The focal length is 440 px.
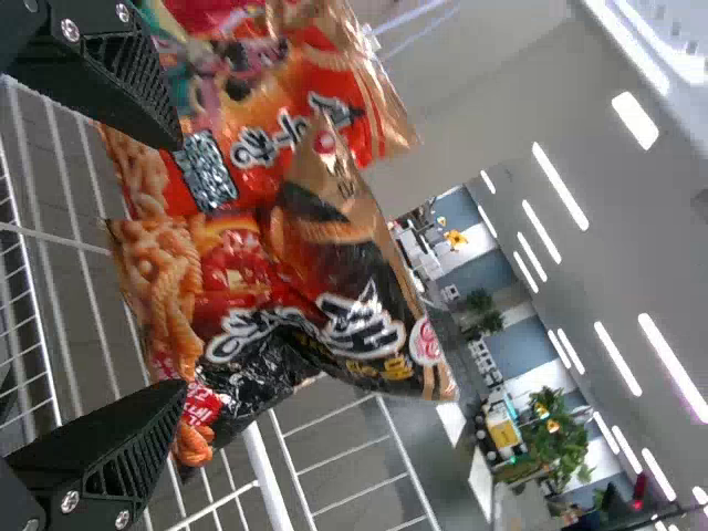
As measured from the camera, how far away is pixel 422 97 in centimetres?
141.3

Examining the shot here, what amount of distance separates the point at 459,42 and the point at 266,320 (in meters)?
1.427

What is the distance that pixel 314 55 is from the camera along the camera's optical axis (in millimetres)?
296

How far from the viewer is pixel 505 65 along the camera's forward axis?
1.362 meters

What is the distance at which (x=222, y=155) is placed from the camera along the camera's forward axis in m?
0.299

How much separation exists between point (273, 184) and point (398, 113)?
0.099 meters

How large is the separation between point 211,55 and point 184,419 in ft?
0.764

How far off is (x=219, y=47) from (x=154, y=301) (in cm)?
18.1

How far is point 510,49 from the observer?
133.9 centimetres

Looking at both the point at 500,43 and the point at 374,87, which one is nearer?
the point at 374,87

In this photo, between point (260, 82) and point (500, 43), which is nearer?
point (260, 82)

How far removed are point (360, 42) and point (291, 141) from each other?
0.081 m

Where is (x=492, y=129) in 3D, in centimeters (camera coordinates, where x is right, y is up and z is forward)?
(52.2, 52.0, 169.6)

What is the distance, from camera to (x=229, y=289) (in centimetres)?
23.7

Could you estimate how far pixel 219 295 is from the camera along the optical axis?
234 mm

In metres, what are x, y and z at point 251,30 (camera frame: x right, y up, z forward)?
(-0.080, 0.173, 0.321)

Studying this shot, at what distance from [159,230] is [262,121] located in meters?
0.103

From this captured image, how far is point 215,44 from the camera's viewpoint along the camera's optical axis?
0.296 metres

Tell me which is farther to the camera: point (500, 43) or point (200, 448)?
point (500, 43)

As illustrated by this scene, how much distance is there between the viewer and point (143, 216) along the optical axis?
0.300 m

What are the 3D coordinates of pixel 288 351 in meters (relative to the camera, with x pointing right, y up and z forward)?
(-0.042, -0.052, 0.256)
